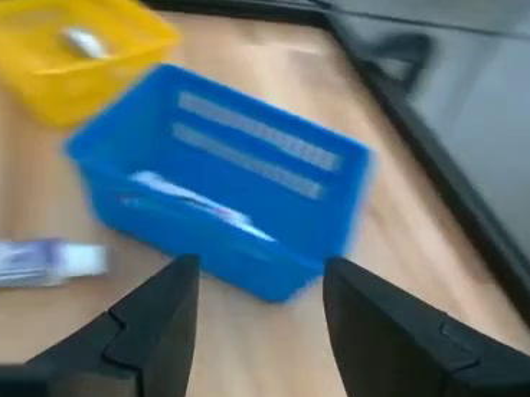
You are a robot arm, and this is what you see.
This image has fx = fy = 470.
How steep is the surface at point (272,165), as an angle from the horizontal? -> 78 deg
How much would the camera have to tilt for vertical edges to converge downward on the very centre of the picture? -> 46 deg
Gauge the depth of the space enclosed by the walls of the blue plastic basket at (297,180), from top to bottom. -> 2in
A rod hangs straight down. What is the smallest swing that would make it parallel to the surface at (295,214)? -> 86 deg
